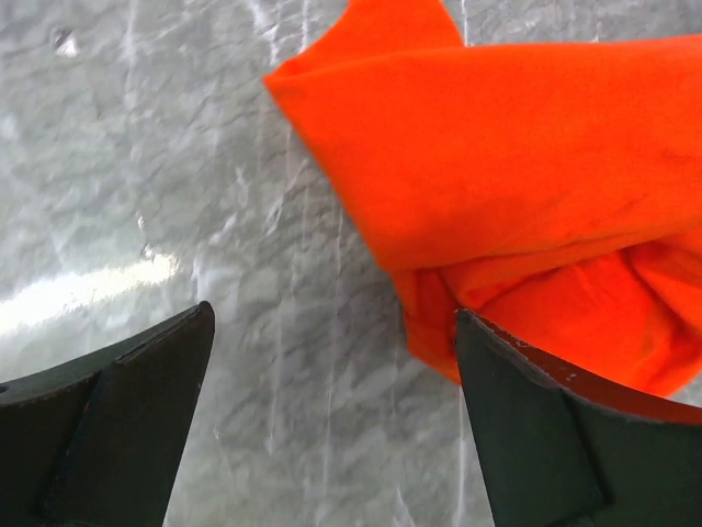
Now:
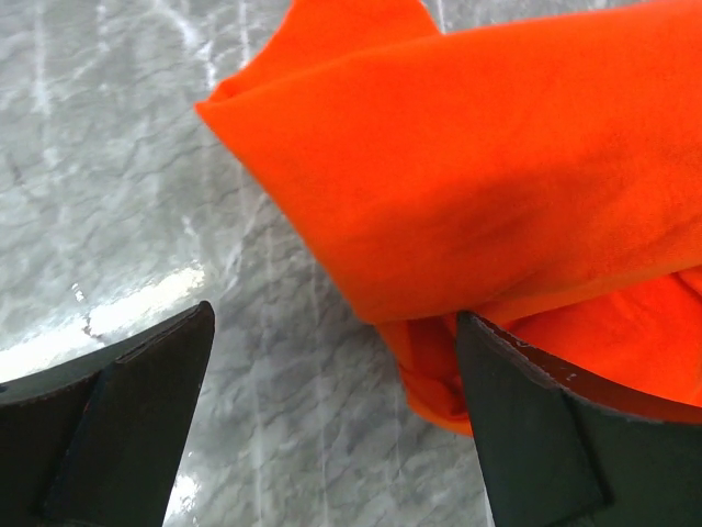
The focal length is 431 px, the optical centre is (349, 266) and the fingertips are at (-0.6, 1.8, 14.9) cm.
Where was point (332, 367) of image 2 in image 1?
[347, 313]
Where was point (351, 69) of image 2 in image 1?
[392, 65]
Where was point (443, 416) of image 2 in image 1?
[436, 363]
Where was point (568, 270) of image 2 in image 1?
[549, 232]
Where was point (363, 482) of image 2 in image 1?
[361, 415]
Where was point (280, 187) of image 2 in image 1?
[326, 155]
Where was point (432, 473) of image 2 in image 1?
[420, 415]
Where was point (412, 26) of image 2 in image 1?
[443, 38]
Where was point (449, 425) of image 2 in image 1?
[439, 371]
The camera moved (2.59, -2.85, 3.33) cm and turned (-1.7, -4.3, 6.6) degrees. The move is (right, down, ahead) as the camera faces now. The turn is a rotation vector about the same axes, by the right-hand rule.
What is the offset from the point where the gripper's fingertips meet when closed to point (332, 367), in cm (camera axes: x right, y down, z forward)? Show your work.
In image 1: (347, 313)
Lens distortion: small
With the camera's turn undone = (347, 313) rotated by (1.7, 4.3, -6.6) degrees = (384, 298)
Disparity in y = 298 - 367 = -69 px
Pixels from centre = 298 - 266 = 32 px
Depth = (focal length · move down - pixels from centre · move ahead) / disparity = (431 · (-2.85) - 32 · 3.33) / (-69) = (-1228.35 - 106.56) / (-69) = -1334.91 / (-69) = 19.3 cm
Right of the camera = (x - centre x) · depth / focal length = (332 - 349) · 19.3 / 431 = -0.8 cm
Down from the camera = (y - centre y) · depth / focal length = (367 - 266) · 19.3 / 431 = 4.5 cm
From the fingertips = (right, down, depth) - fingertips = (-0.8, 4.5, 19.3) - (-0.6, 1.8, 14.9) = (-0.2, 2.7, 4.4) cm
Between the fingers? no
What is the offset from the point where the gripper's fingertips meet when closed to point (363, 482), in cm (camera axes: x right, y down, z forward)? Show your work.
In image 1: (361, 415)
Lens distortion: small
With the camera's turn undone = (361, 415) rotated by (1.7, 4.3, -6.6) degrees = (409, 398)
Disparity in y = 398 - 482 = -84 px
Pixels from centre = 398 - 266 = 132 px
Depth = (focal length · move down - pixels from centre · move ahead) / disparity = (431 · (-2.85) - 132 · 3.33) / (-84) = (-1228.35 - 439.56) / (-84) = -1667.91 / (-84) = 19.9 cm
Right of the camera = (x - centre x) · depth / focal length = (363 - 349) · 19.9 / 431 = 0.6 cm
Down from the camera = (y - centre y) · depth / focal length = (482 - 266) · 19.9 / 431 = 10.0 cm
From the fingertips = (right, down, depth) - fingertips = (0.6, 10.0, 19.9) - (-0.6, 1.8, 14.9) = (1.2, 8.2, 5.0) cm
Between the fingers? no
